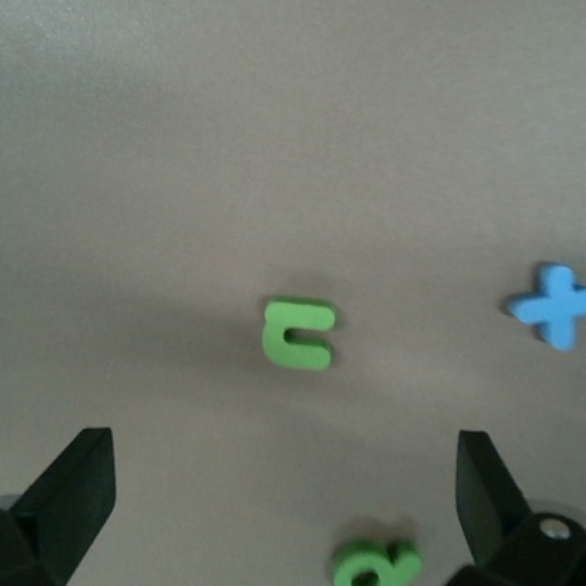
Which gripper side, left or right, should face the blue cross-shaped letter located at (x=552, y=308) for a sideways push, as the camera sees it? right
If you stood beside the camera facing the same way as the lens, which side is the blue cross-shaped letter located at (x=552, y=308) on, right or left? right
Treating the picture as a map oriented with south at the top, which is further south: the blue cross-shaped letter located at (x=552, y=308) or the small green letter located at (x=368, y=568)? the blue cross-shaped letter
